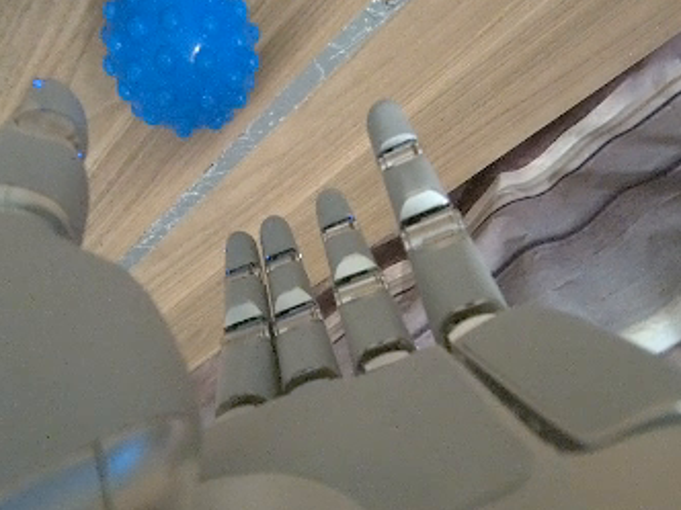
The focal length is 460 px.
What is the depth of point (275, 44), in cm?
24.0
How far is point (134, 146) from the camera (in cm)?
26.3
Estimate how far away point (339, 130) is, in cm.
32.2
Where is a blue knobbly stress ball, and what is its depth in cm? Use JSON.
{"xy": [179, 33], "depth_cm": 16.3}
